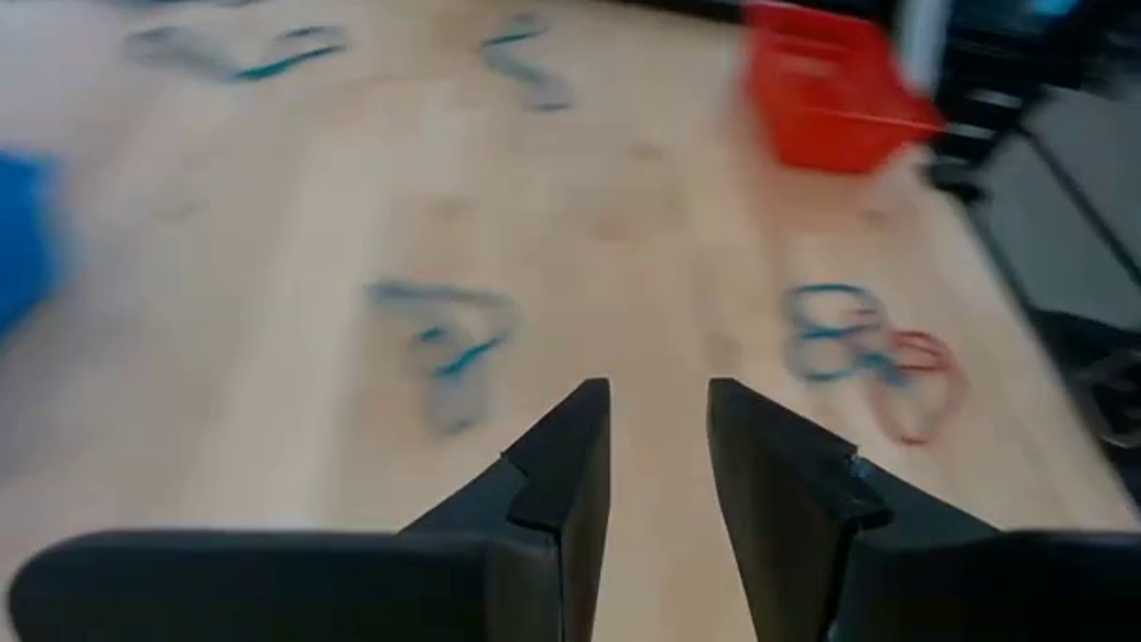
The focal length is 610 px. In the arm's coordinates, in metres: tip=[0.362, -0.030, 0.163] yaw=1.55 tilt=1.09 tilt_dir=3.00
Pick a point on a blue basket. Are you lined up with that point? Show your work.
Blue basket: pixel (27, 246)
Where the gripper would land if it went straight down: below the image
Gap right in the image ≈ -0.229 m
Gap up in the image ≈ 0.128 m
Image right, in the arm's axes = (cos(yaw), sin(yaw)) = (cos(1.55), sin(1.55)) = (0.021, 1.000)
Image up, in the arm's axes = (-sin(yaw), cos(yaw)) = (-1.000, 0.021)
Move = gap right × image right + gap up × image up = -0.229 × (0.021, 1.000) + 0.128 × (-1.000, 0.021) = (-0.133, -0.226) m
New position = tip + move = (0.362, -0.030) + (-0.133, -0.226) = (0.229, -0.256) m
Distance to move = √((-0.133)² + (-0.226)²) = 0.262 m
Lined up (within 0.02 m)? 0.262 ≥ 0.02, so no
